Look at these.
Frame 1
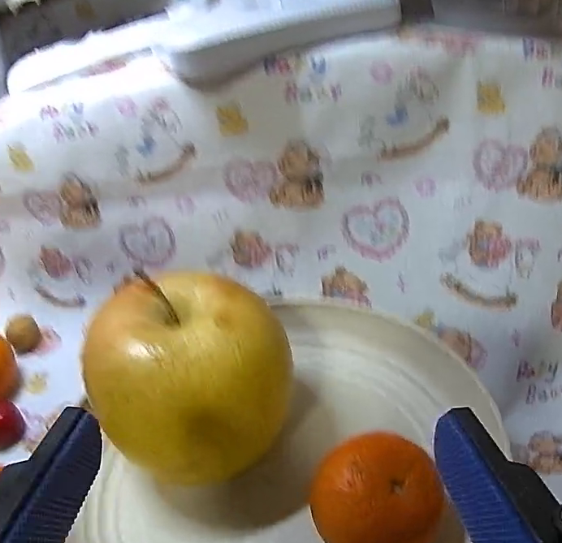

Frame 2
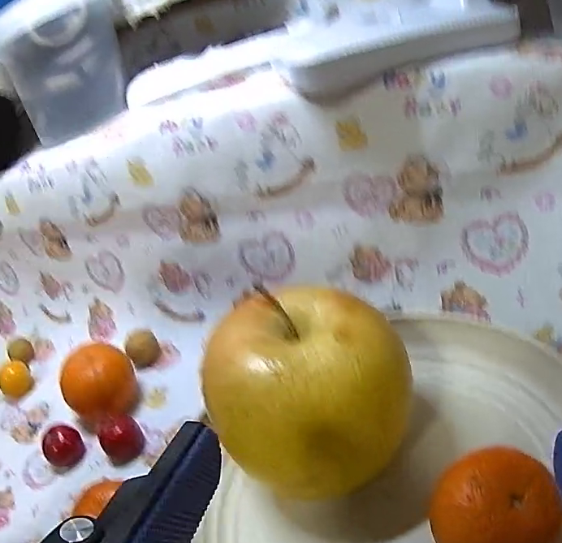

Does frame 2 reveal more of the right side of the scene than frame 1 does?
no
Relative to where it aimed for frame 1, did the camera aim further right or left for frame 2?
left
